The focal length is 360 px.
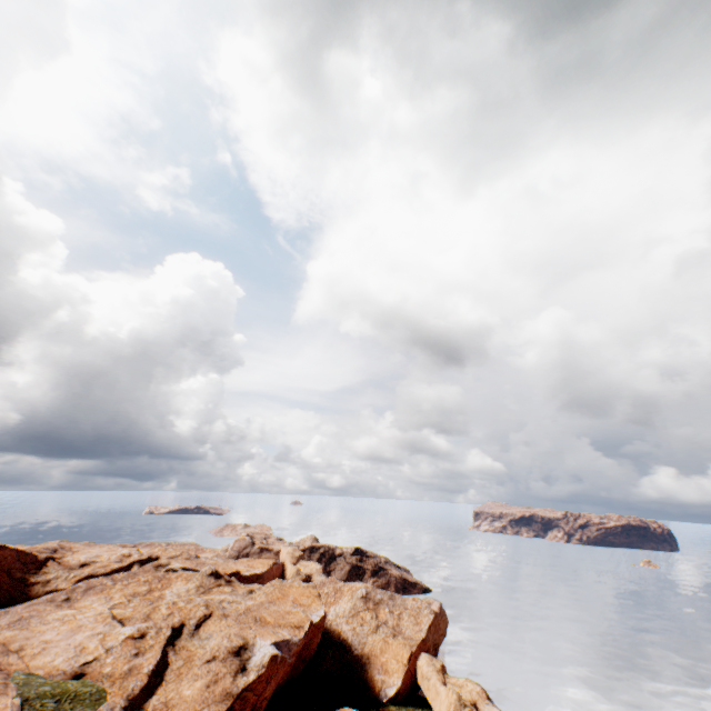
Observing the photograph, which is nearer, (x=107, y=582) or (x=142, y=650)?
(x=142, y=650)

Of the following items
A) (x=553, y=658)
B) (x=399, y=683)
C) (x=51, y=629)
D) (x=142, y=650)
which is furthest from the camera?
(x=553, y=658)

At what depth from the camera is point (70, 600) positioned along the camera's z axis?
4638 cm

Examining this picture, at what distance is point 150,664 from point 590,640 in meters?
78.9

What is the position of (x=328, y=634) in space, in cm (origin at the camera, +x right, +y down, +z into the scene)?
(-432, 4431, 5638)

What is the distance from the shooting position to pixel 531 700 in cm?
4894

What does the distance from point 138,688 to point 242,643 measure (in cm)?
877

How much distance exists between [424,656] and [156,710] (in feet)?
115

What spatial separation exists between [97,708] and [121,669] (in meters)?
4.35

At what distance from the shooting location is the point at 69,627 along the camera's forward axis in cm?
3744

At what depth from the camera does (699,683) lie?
55.4 m

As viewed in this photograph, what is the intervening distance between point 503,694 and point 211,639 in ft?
138

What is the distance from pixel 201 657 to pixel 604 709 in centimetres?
5346

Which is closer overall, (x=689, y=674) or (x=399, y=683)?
(x=399, y=683)

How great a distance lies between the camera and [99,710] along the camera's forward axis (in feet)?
89.2

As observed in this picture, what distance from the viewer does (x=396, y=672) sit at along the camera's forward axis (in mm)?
46969

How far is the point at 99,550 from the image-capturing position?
7556cm

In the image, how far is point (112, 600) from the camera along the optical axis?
48.1 meters

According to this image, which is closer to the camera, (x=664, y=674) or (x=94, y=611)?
(x=94, y=611)

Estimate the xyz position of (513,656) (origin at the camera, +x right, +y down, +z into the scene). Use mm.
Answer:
(27234, 51696, 61156)

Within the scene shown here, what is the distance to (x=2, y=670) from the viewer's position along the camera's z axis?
29.0 m

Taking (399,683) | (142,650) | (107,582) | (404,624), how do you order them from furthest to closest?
1. (404,624)
2. (107,582)
3. (399,683)
4. (142,650)

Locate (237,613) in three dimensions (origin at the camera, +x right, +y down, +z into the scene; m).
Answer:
(-14.67, 32.04, 44.09)
